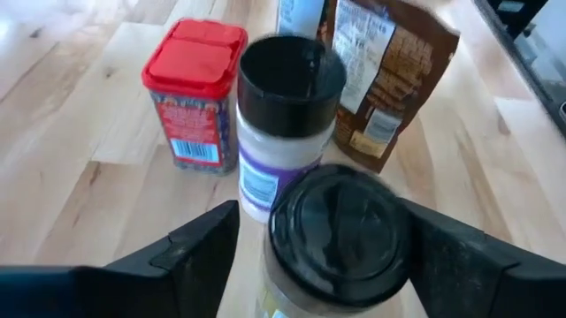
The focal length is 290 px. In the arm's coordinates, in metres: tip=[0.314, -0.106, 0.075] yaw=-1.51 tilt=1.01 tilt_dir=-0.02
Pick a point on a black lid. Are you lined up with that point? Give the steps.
Black lid: at (340, 231)
Going straight down, the gripper lands at: (311, 211)
Gap right in the picture ≈ 0.004 m
Gap up in the picture ≈ -0.017 m
Picture right, in the arm's axes = (cos(yaw), sin(yaw)) = (cos(-1.51), sin(-1.51)) = (0.061, -0.998)
Picture up, in the arm's axes = (-sin(yaw), cos(yaw)) = (0.998, 0.061)
Move = gap right * picture right + gap up * picture up = 0.004 * (0.061, -0.998) + (-0.017) * (0.998, 0.061) = (-0.017, -0.005) m
New position = tip + move = (0.314, -0.106) + (-0.017, -0.005) = (0.297, -0.111) m
Length of the move = sqrt((-0.017)^2 + (-0.005)^2) = 0.018 m
Lined up (within 0.02 m)? 0.018 < 0.02, so yes
